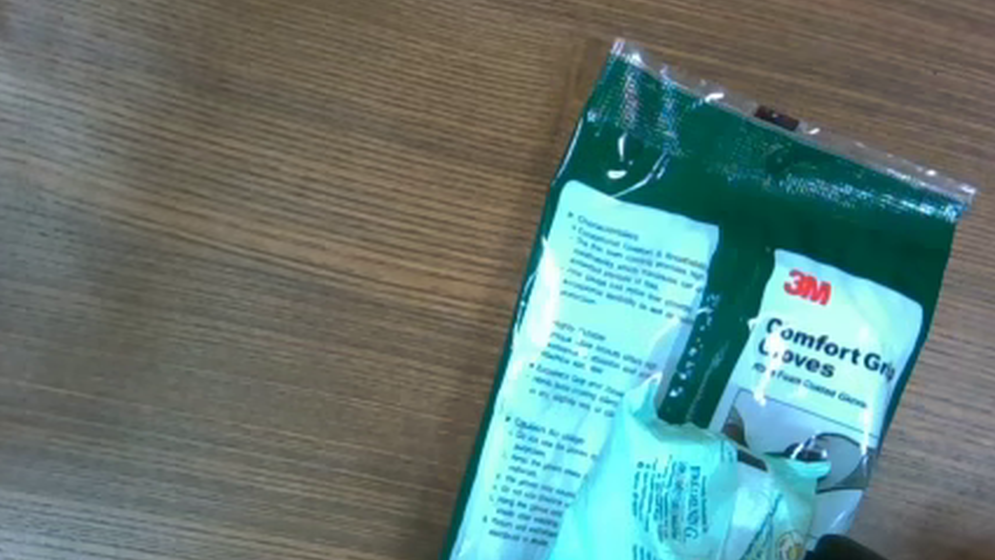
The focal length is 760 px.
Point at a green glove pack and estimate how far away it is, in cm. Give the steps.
Position in the image: (740, 254)
Opposite edges: (498, 384), (855, 504)
Size in the image = sqrt((855 - 498)**2 + (504 - 384)**2) = 377 px
Physical size ~ 12.4 cm
Distance = focal length * physical size / size in the image = 760 * 12.4 / 377 = 25.0 cm
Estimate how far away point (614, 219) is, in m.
0.240
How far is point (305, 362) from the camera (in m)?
0.247
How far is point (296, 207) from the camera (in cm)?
24.6
